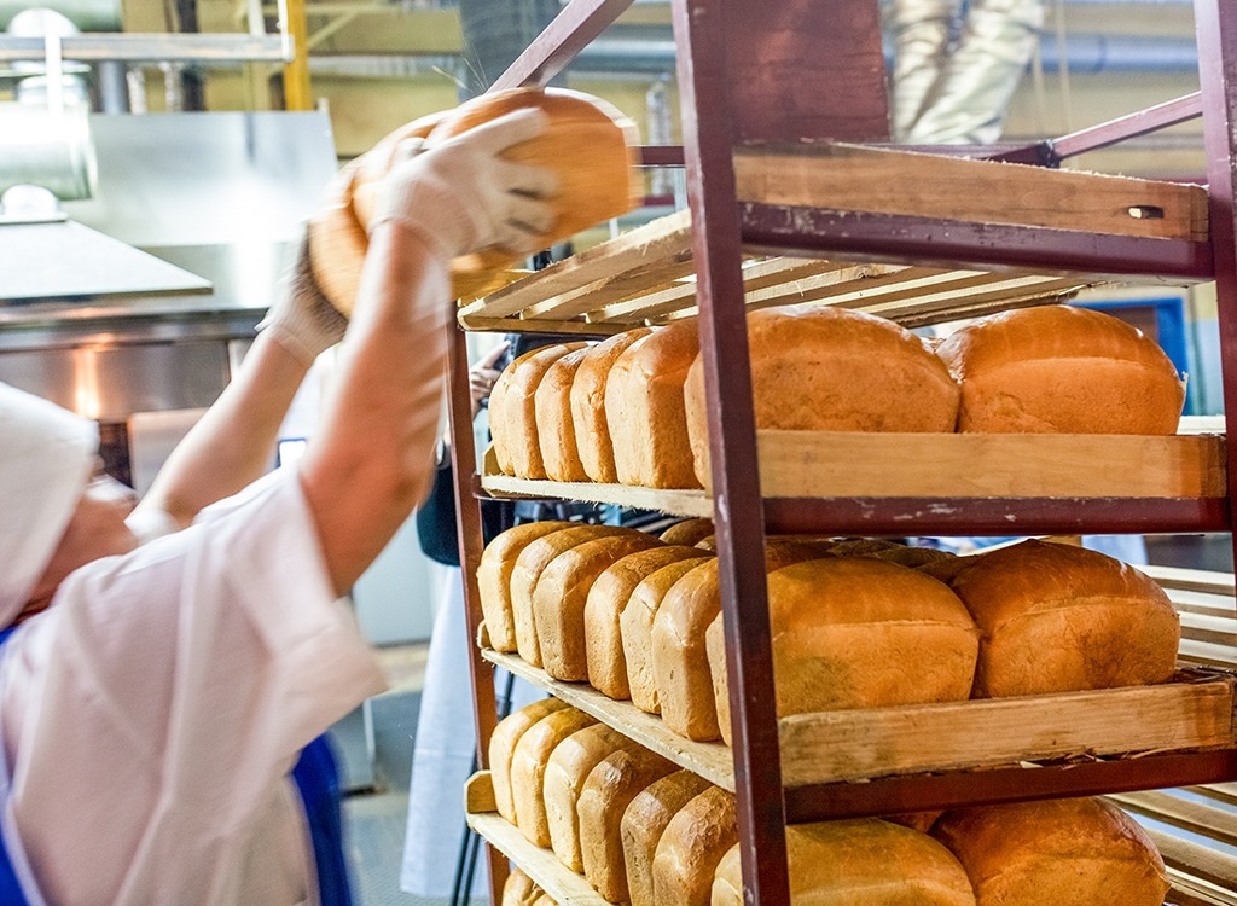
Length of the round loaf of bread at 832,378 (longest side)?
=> 0.24 meters
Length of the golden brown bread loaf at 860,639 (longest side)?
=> 0.24 meters
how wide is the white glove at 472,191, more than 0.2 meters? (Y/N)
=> N
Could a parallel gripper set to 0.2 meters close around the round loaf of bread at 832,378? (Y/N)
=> Y
